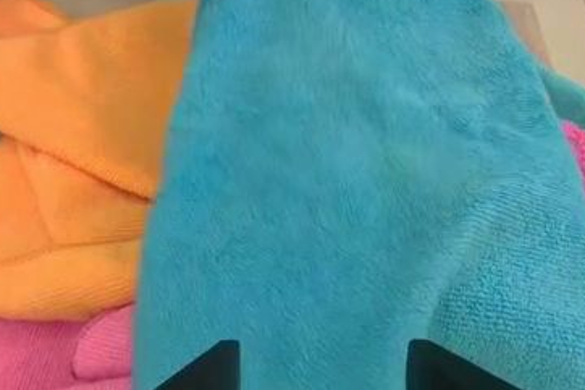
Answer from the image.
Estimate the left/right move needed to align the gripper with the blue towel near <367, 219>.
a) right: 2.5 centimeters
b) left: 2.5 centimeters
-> a)
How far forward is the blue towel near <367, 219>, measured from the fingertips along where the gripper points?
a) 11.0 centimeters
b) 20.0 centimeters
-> a)
